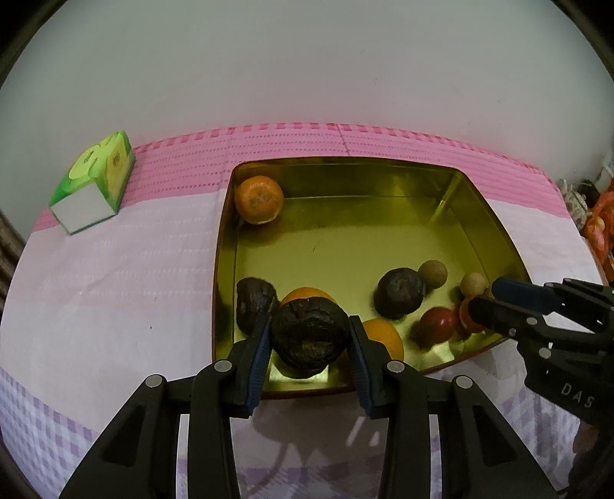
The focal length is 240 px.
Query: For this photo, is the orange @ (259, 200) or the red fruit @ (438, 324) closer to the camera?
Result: The red fruit.
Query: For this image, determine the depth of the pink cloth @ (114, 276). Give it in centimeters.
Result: Approx. 17.2 centimeters.
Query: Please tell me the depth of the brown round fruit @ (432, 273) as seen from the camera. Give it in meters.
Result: Approx. 0.170 meters.
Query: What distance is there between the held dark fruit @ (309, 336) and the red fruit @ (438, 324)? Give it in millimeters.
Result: Approx. 97 millimeters.
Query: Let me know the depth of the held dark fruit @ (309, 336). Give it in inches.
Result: Approx. 4.1 inches.
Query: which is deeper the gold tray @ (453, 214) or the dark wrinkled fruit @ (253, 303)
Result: The gold tray.
